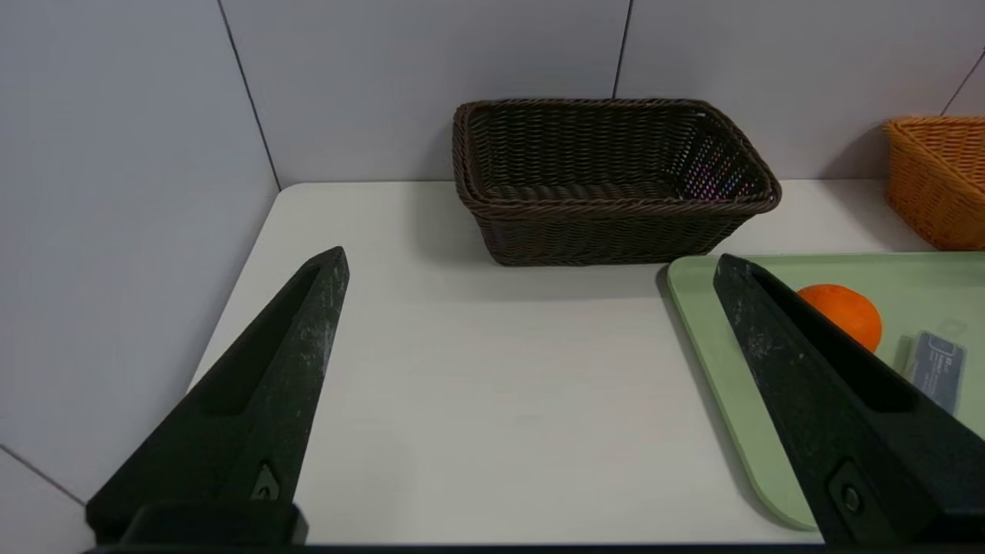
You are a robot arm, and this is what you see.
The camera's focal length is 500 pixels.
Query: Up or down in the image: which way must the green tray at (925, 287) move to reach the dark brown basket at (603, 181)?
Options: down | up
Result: up
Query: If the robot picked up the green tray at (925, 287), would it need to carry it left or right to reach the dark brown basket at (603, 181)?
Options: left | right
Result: left
